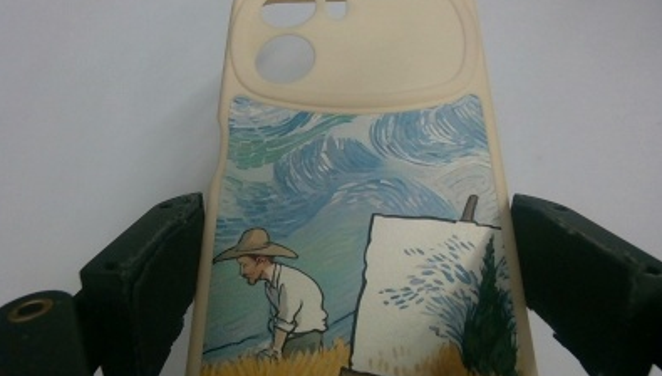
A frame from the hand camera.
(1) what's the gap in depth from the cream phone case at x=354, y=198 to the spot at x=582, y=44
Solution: Around 12.2 cm.
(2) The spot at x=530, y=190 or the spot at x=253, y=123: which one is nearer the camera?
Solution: The spot at x=253, y=123.
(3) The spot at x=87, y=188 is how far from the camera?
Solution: Around 15.8 cm.
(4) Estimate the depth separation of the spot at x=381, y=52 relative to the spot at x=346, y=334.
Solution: Around 2.5 cm.
